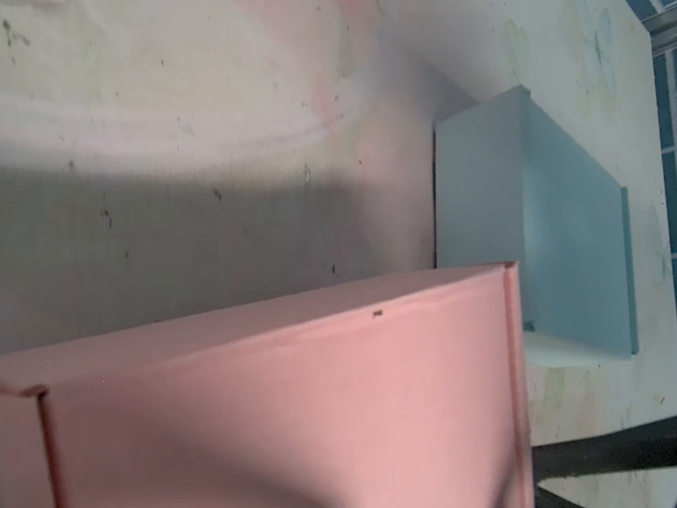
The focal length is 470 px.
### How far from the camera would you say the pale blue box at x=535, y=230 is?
About 24.9 cm from the camera.

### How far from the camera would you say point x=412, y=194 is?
About 25.8 cm from the camera.

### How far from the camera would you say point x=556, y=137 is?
About 28.4 cm from the camera.

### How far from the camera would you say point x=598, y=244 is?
About 31.8 cm from the camera.

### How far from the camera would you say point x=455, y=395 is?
About 13.9 cm from the camera.

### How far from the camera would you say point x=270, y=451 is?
About 8.6 cm from the camera.

